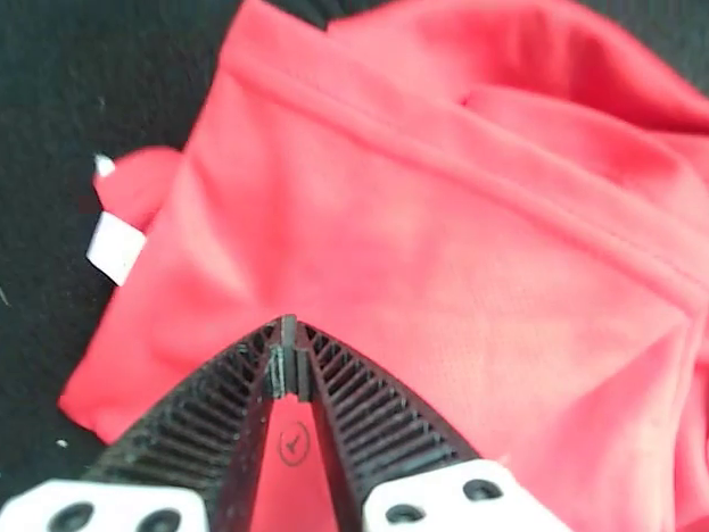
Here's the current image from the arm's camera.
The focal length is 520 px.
Pixel (527, 512) lies at roughly 0.076m from the camera.
In the real scene, pixel (222, 365) and pixel (435, 496) are separated by 0.053m, point to point.
Looking through the camera, pixel (443, 473) is about 0.082m away.
Pixel (527, 512) lies at a distance from pixel (116, 452) of about 0.065m.
Pixel (179, 514) has a depth from the camera of 0.071m.
From pixel (179, 514) to pixel (443, 473) it is 0.039m.
